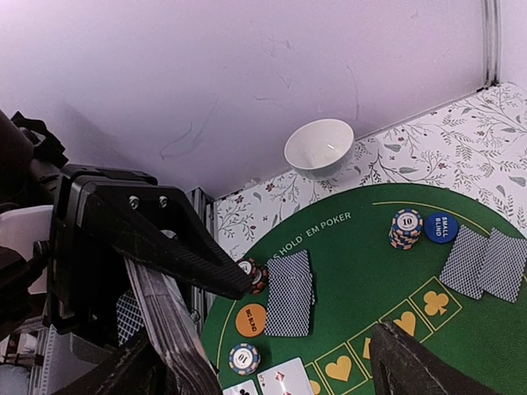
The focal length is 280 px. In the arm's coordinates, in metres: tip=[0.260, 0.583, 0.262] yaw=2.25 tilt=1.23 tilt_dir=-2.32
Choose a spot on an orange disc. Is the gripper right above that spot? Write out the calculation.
Orange disc: at (251, 316)
Spot straight below the gripper: (353, 381)
Error right in the image ≈ -0.125 m
Error up in the image ≈ 0.105 m
Image right, in the arm's axes = (cos(yaw), sin(yaw)) = (cos(2.25), sin(2.25)) = (-0.628, 0.778)
Image up, in the arm's axes = (-sin(yaw), cos(yaw)) = (-0.778, -0.628)
Move = error right * image right + error up * image up = -0.125 * (-0.628, 0.778) + 0.105 * (-0.778, -0.628) = (-0.003, -0.163) m
New position = tip + move = (0.260, 0.583) + (-0.003, -0.163) = (0.257, 0.420) m
Length of the move = sqrt((-0.003)^2 + (-0.163)^2) = 0.163 m
Lined up (within 0.02 m)? 0.163 >= 0.02, so no
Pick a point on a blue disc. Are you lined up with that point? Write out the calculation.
Blue disc: at (441, 226)
Spot straight below the gripper: (353, 381)
Error right in the image ≈ 0.154 m
Error up in the image ≈ 0.162 m
Image right, in the arm's axes = (cos(yaw), sin(yaw)) = (cos(2.25), sin(2.25)) = (-0.628, 0.778)
Image up, in the arm's axes = (-sin(yaw), cos(yaw)) = (-0.778, -0.628)
Move = error right * image right + error up * image up = 0.154 * (-0.628, 0.778) + 0.162 * (-0.778, -0.628) = (-0.223, 0.018) m
New position = tip + move = (0.260, 0.583) + (-0.223, 0.018) = (0.037, 0.601) m
Length of the move = sqrt((-0.223)^2 + 0.018^2) = 0.224 m
Lined up (within 0.02 m)? 0.224 >= 0.02, so no
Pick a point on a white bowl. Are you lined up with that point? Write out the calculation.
White bowl: at (319, 150)
Spot straight below the gripper: (353, 381)
Error right in the image ≈ 0.016 m, after correcting for the viewing angle (in raw pixels, the point is left of the landing spot)
Error up in the image ≈ 0.361 m
Image right, in the arm's axes = (cos(yaw), sin(yaw)) = (cos(2.25), sin(2.25)) = (-0.628, 0.778)
Image up, in the arm's axes = (-sin(yaw), cos(yaw)) = (-0.778, -0.628)
Move = error right * image right + error up * image up = 0.016 * (-0.628, 0.778) + 0.361 * (-0.778, -0.628) = (-0.291, -0.214) m
New position = tip + move = (0.260, 0.583) + (-0.291, -0.214) = (-0.031, 0.369) m
Length of the move = sqrt((-0.291)^2 + (-0.214)^2) = 0.361 m
Lined up (within 0.02 m)? 0.361 >= 0.02, so no
